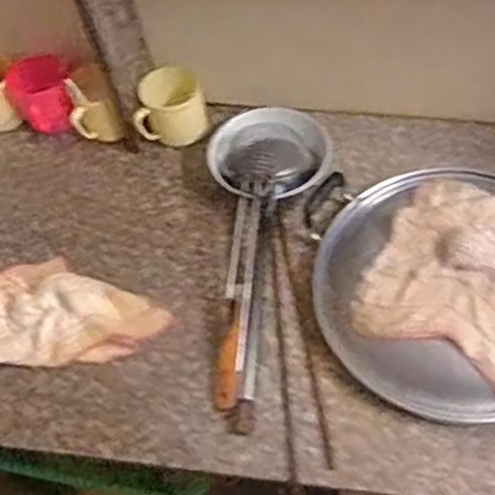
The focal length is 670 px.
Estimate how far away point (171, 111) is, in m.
1.06
